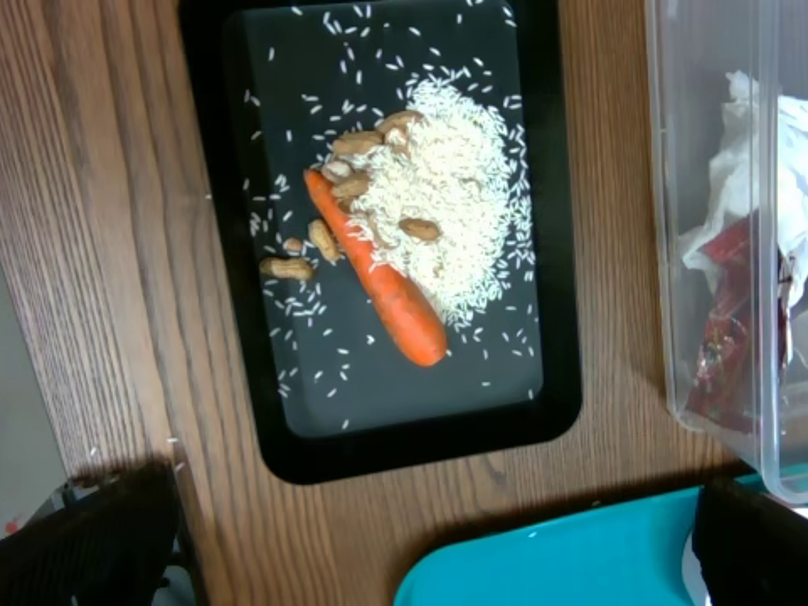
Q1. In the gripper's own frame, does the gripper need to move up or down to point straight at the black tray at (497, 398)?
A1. down

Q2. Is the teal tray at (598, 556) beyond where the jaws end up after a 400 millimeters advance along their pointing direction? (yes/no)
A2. No.

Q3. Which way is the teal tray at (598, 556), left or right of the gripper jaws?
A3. right

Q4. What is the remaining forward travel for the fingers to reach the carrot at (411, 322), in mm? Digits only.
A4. 205

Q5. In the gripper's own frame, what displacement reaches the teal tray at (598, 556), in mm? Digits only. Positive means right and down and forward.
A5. (116, 262, 201)

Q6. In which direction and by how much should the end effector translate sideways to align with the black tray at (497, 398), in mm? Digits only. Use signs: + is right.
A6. 39

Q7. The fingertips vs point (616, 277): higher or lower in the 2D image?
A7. Lower.

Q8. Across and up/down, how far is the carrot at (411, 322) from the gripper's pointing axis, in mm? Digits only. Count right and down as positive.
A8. (-15, 74)

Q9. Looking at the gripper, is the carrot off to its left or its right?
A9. left

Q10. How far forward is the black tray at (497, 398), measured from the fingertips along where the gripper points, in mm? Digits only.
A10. 222

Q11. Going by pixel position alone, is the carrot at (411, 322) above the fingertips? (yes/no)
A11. Yes.

